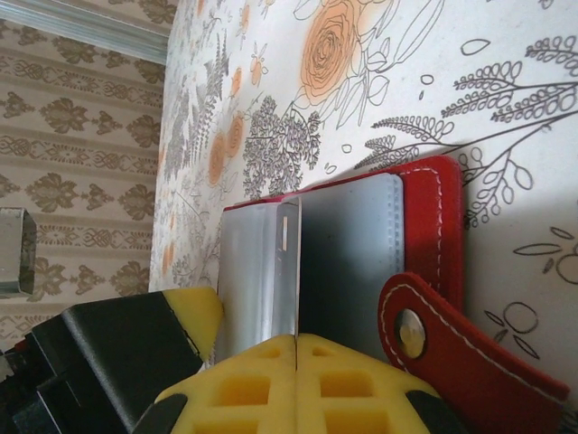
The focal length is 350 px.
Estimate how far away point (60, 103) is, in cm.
61.4
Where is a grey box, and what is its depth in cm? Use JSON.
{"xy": [16, 223], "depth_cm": 16.8}
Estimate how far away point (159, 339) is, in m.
0.14
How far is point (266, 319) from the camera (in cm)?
13.5
